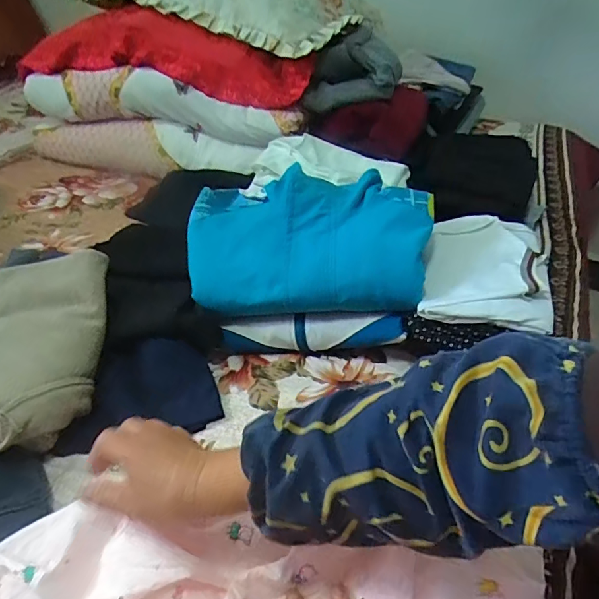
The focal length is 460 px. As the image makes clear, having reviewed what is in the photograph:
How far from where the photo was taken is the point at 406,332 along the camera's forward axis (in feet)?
1.801

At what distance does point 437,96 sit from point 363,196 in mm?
581

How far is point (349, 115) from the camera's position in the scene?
91.2cm

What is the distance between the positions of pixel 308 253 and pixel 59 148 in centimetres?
86.6

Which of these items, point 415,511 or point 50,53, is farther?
point 50,53

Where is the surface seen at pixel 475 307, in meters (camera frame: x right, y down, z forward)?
(0.192, 0.009, 0.500)

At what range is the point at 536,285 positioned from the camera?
50.2 cm

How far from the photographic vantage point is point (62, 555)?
36.6 centimetres

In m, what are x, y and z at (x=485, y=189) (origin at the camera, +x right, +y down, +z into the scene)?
(0.316, -0.188, 0.780)

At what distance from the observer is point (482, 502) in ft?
0.861

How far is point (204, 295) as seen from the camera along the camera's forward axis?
1.916ft

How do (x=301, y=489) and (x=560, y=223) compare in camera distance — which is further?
(x=560, y=223)

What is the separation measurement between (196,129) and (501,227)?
2.085ft

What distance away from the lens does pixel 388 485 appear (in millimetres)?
279

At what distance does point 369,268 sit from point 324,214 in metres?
0.093

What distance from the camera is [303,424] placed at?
1.056 feet

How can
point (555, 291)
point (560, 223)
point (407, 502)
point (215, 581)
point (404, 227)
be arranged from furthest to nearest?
point (560, 223) > point (555, 291) > point (404, 227) > point (215, 581) > point (407, 502)

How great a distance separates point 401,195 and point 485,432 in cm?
40.5

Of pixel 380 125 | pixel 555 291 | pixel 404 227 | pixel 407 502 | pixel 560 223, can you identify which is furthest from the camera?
pixel 380 125

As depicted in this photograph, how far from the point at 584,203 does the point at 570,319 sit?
2.719 ft

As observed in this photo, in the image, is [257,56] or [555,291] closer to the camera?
[555,291]

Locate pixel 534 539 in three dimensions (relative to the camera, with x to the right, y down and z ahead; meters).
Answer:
(0.125, 0.128, 0.244)

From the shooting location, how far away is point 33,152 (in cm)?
115.9
